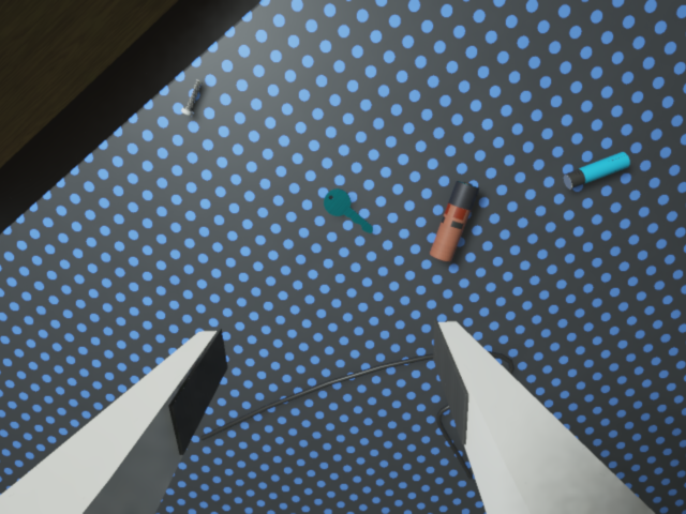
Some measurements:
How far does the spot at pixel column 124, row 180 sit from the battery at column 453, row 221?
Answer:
roughly 29.9 centimeters
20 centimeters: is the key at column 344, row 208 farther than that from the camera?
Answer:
yes
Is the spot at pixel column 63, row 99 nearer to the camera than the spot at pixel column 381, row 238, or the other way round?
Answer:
the spot at pixel column 381, row 238
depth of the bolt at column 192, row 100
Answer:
roughly 34.2 centimeters
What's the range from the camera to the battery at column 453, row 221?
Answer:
roughly 34.8 centimeters
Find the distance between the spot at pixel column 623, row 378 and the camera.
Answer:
roughly 40.9 centimeters
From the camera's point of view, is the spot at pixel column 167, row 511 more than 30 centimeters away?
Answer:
yes
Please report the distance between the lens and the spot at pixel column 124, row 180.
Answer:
roughly 37.1 centimeters
